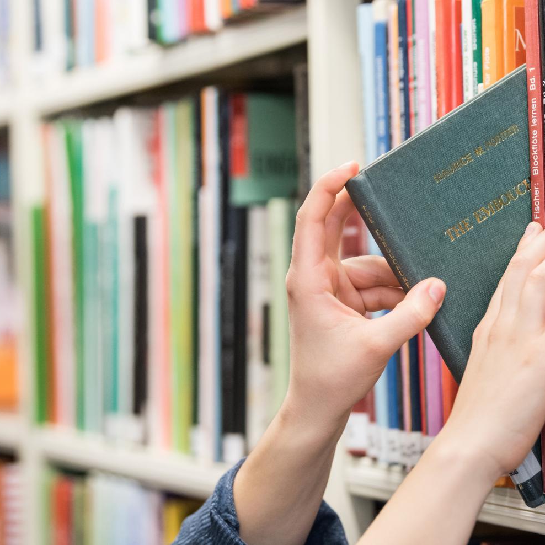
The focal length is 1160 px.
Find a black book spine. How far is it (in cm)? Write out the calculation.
Position in the image: (194, 258)
Edge pixels: (194, 426), (197, 95)
Size in the image = √((197 - 194)² + (426 - 95)²) = 331 px
Real size ≈ 29.5 cm
Depth = focal length × real size / size in the image = 1160 × 29.5 / 331 = 103.4 cm
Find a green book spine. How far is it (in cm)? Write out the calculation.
Position in the image: (78, 258)
Edge pixels: (71, 121), (80, 428)
Size in the image = √((80 - 71)² + (428 - 121)²) = 307 px
Real size ≈ 30.7 cm
Depth = focal length × real size / size in the image = 1160 × 30.7 / 307 = 116.0 cm
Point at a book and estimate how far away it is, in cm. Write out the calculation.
Position in the image: (448, 235)
Edge pixels: (455, 112), (532, 504)
Size in the image = √((532 - 455)² + (504 - 112)²) = 399 px
Real size ≈ 25.0 cm
Depth = focal length × real size / size in the image = 1160 × 25.0 / 399 = 72.7 cm
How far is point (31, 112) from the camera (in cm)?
121.7
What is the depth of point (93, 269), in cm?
113.9
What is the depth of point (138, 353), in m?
1.088
